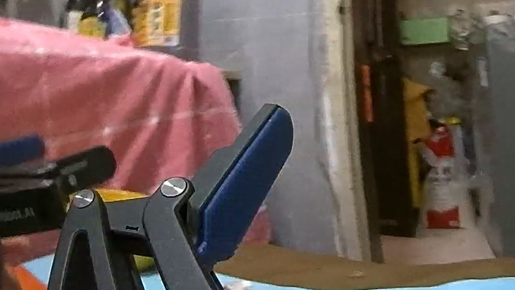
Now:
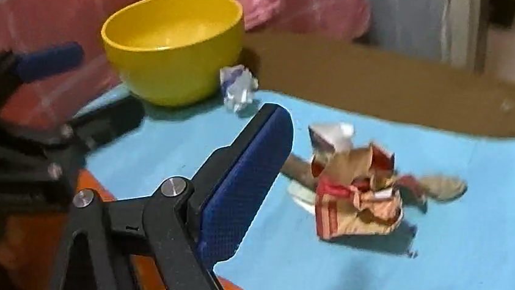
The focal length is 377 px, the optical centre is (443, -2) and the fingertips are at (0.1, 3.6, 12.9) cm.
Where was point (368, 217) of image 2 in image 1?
out of view
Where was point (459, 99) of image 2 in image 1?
[324, 272]
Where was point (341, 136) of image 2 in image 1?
[242, 287]
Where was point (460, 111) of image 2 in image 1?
[325, 279]
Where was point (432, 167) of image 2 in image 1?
out of view
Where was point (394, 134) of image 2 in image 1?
out of view
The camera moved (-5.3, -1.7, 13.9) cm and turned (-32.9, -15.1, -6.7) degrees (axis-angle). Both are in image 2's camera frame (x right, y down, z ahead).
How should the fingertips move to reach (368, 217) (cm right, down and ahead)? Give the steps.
In image 1: out of view, so can't triangulate
Estimated depth ≈ 15.5 cm
Right of the camera ≈ -3.6 cm
Down from the camera ≈ 10.4 cm
From the fingertips = (right, down, depth) - fingertips = (-3.6, 10.4, 15.5) - (0.1, 3.6, 12.9) = (-3.7, 6.8, 2.6) cm
Between the fingers? no
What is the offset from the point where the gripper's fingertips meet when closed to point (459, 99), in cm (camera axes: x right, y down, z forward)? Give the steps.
In image 1: (324, 272)
Lens distortion: too large to triangulate
Estimated depth ≈ 26.3 cm
Right of the camera ≈ 1.1 cm
Down from the camera ≈ 7.2 cm
From the fingertips = (right, down, depth) - fingertips = (1.1, 7.2, 26.3) - (0.1, 3.6, 12.9) = (1.0, 3.6, 13.4) cm
Between the fingers? no
